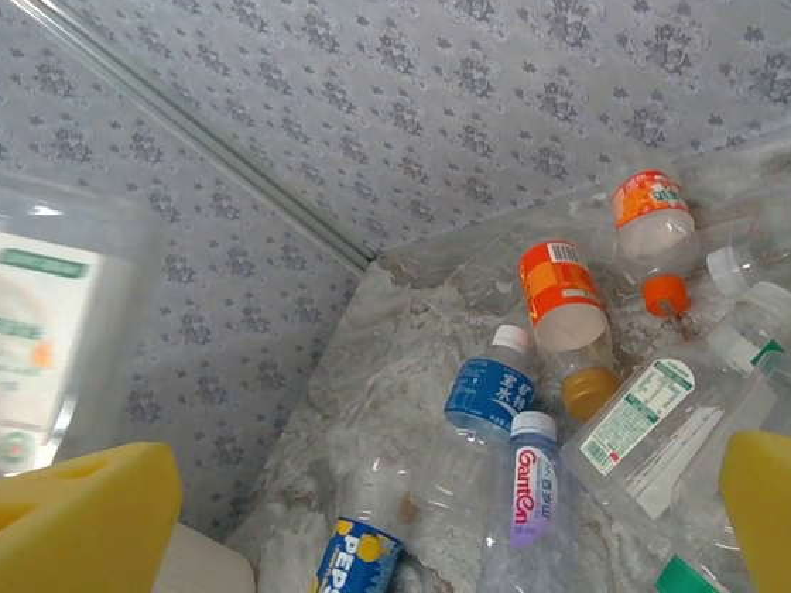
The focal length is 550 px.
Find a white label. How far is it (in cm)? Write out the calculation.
Location: (665, 381)
Opposite edges: (589, 459), (684, 365)
Size in pixels = sqrt((684 - 589)^2 + (459 - 365)^2) = 134 px
True size ≈ 7.7 cm
Depth = focal length * true size / size in pixels = 550 * 7.7 / 134 = 31.6 cm
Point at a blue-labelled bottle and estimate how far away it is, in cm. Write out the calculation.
Location: (493, 384)
Opposite edges: (445, 509), (519, 327)
Size in pixels = sqrt((519 - 445)^2 + (509 - 327)^2) = 196 px
True size ≈ 16.2 cm
Depth = focal length * true size / size in pixels = 550 * 16.2 / 196 = 45.5 cm
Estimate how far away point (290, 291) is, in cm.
86.4
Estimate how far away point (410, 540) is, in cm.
46.1
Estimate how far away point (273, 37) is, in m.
0.611
